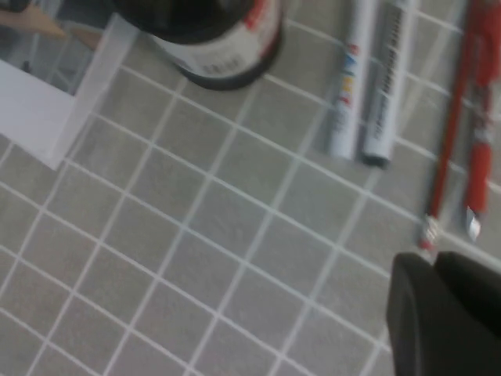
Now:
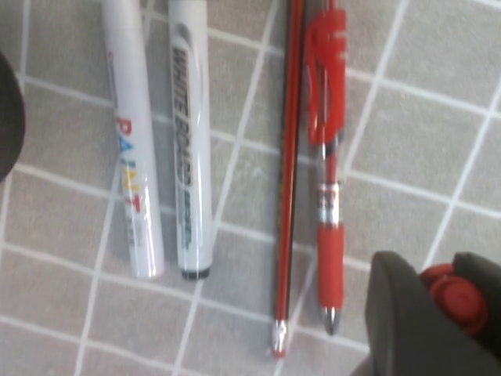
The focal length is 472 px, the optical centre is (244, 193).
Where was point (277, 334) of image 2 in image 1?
[426, 229]
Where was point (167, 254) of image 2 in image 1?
[353, 153]
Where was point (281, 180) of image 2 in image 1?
[449, 113]
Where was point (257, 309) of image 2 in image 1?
[413, 211]
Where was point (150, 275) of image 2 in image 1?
[344, 154]
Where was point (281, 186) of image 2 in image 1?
[449, 116]
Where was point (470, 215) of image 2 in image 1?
out of view
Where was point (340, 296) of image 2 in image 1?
[483, 202]
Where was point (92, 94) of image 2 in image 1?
[332, 38]
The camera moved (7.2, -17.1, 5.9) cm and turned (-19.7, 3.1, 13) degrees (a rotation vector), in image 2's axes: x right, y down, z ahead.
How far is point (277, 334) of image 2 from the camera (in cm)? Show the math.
Match in image 1: (426, 229)
Lens distortion: small
Corrected for the turn = (426, 229) rotated by (19.7, -3.1, -13) degrees = (390, 25)
Parallax in y = 25 − 334 = -309 px
Pixels from centre = 25 − 193 = -168 px
Depth = (focal length × move down − pixels from centre × move ahead) ÷ parallax = (472 × (-17.1) − (-168) × 5.9) ÷ (-309) = (-8071.2 − (-991.2)) ÷ (-309) = -7080 ÷ (-309) = 22.9 cm
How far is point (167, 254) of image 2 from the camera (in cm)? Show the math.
Match in image 1: (353, 153)
Lens distortion: small
Corrected for the turn = (353, 153) rotated by (19.7, -3.1, -13) degrees = (304, -44)
Parallax in y = -44 − 254 = -298 px
Pixels from centre = -44 − 193 = -237 px
Depth = (focal length × move down − pixels from centre × move ahead) ÷ parallax = (472 × (-17.1) − (-237) × 5.9) ÷ (-298) = (-8071.2 − (-1398.3)) ÷ (-298) = -6672.9 ÷ (-298) = 22.4 cm
